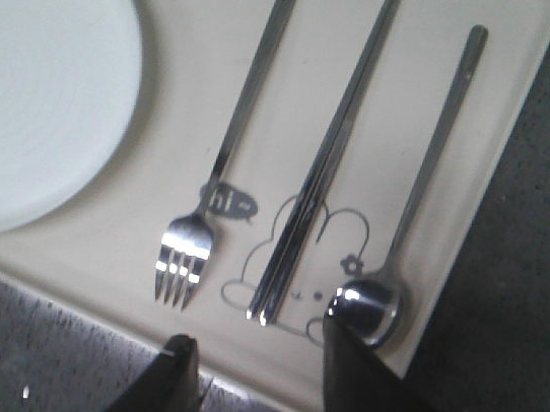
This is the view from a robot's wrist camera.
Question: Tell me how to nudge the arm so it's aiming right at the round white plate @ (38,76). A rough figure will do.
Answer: left by 12 cm; up by 5 cm

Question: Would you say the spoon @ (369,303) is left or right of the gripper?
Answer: right

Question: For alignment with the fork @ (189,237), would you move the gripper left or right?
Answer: left

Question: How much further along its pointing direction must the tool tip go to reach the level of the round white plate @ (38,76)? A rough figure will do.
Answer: 18 cm

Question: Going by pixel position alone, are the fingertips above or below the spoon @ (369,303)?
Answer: below

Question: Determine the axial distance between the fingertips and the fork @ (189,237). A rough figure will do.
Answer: 13 cm

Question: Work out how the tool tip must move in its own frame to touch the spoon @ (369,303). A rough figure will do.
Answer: right by 5 cm; down by 4 cm; forward by 11 cm

